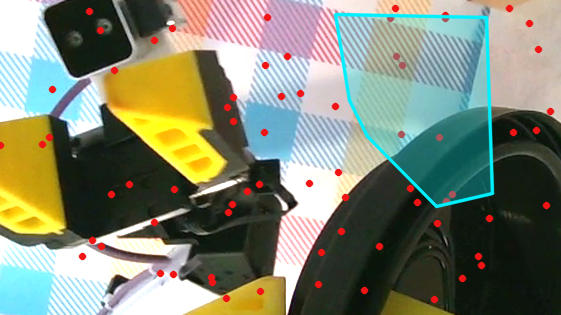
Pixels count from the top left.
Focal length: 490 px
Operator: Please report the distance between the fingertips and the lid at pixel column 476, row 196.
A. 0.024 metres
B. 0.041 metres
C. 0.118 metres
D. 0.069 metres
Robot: D. 0.069 metres
